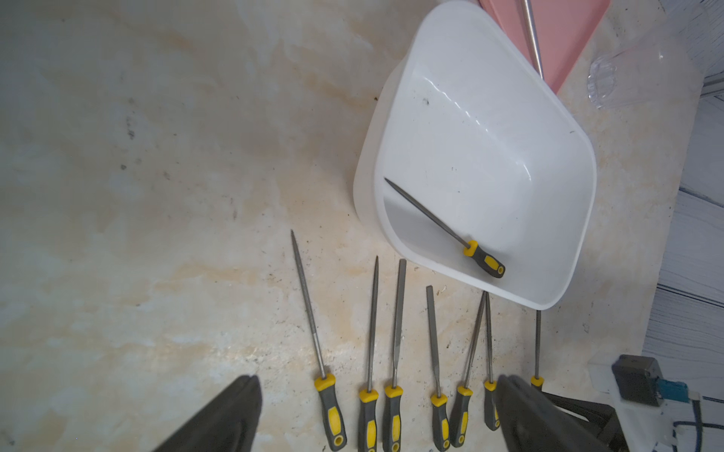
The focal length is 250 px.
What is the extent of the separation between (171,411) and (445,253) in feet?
0.792

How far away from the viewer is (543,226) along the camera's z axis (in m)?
0.282

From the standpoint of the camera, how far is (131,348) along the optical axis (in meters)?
0.152

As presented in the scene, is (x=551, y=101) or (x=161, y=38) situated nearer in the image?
(x=161, y=38)

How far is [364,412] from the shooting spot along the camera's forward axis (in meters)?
0.224

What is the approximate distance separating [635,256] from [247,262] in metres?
0.666

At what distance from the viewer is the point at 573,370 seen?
41.7cm

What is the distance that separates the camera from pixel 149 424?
0.525 ft

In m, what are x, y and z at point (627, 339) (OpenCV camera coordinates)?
(0.524, 0.194, 0.510)

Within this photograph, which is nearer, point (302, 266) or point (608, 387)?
point (302, 266)

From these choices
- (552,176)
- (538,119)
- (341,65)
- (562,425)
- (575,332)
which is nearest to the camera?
(562,425)

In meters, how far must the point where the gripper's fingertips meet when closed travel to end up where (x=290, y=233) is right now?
0.121

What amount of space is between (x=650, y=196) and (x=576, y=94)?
0.320 meters

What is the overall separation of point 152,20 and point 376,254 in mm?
199

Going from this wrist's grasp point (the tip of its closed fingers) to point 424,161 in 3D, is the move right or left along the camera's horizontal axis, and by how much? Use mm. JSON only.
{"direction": "right", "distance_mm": 51}

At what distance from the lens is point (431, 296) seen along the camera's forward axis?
256 millimetres

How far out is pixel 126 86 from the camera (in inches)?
5.51

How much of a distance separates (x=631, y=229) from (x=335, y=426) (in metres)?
0.591

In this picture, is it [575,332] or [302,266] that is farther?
[575,332]

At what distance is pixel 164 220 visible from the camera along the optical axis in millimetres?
154

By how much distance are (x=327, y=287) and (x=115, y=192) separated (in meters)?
0.141

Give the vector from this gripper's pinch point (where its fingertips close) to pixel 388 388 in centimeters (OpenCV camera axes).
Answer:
(1.9, 8.4, 14.6)

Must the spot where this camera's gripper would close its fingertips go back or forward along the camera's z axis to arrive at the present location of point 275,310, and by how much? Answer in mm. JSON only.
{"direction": "forward", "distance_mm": 93}

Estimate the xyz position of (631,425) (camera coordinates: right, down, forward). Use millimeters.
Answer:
(242, 162, 232)

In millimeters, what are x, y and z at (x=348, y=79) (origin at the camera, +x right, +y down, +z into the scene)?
(-15, -114, 196)

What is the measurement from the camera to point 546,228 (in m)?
0.280

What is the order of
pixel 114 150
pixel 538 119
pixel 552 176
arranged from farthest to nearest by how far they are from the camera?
pixel 552 176
pixel 538 119
pixel 114 150
